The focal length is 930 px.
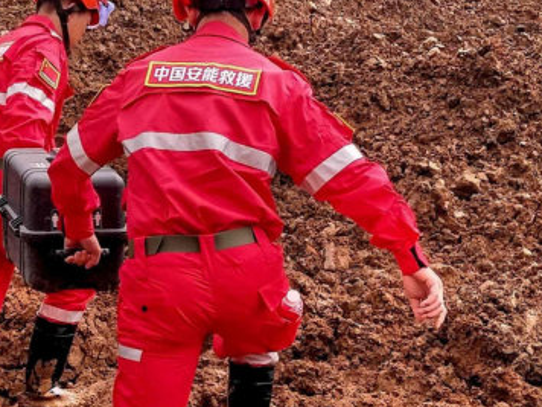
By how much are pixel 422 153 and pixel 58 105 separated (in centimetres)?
361

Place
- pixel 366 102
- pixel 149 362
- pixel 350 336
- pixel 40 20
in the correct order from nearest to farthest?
pixel 149 362 → pixel 40 20 → pixel 350 336 → pixel 366 102

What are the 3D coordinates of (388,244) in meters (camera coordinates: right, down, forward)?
(0.35, 0.12, 2.88)

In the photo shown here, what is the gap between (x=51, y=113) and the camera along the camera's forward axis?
395cm

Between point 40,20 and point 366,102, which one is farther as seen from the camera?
point 366,102

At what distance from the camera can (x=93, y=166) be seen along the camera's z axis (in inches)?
122

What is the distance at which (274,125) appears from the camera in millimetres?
2902

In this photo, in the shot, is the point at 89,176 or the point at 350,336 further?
the point at 350,336

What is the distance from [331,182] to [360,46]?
603cm

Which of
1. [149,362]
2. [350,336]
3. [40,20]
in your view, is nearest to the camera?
[149,362]

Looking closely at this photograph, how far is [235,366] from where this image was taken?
10.9ft

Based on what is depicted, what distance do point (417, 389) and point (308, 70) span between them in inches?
164

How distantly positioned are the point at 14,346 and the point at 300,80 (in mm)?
2769

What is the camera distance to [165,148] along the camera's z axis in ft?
9.40

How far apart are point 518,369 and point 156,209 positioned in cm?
275

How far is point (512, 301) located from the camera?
5384 millimetres

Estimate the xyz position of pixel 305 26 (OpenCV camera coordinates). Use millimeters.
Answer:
(333, -1783, 9398)

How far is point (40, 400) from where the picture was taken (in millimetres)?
4369

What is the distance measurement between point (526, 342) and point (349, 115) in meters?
3.08

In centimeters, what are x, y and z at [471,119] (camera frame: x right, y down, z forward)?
(152, -65, 731)

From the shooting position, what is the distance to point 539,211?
6500 millimetres

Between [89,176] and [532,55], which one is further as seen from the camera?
[532,55]

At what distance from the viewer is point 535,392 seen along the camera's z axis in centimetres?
473
